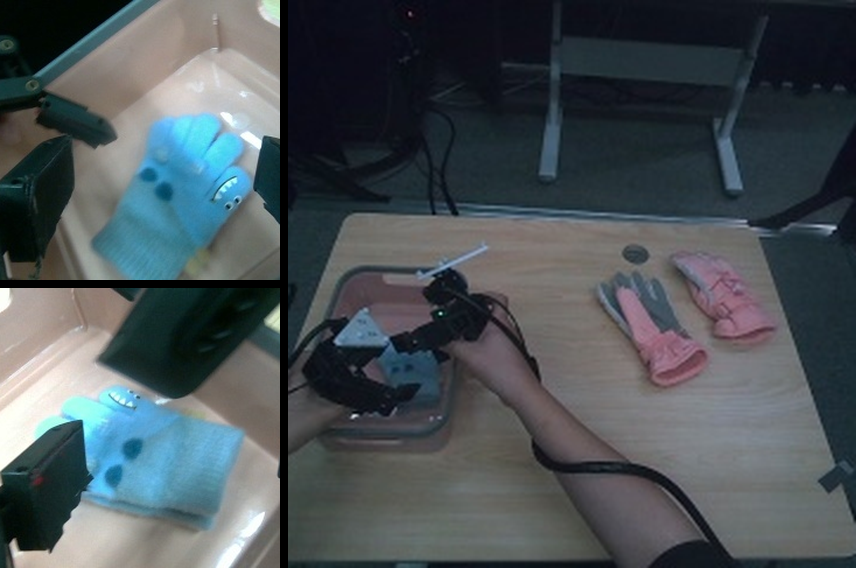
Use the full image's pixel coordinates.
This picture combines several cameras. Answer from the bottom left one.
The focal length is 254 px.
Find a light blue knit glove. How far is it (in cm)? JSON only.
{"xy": [163, 457], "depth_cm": 15.4}
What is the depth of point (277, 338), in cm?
11.7
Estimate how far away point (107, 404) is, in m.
0.180
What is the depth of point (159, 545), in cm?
16.2
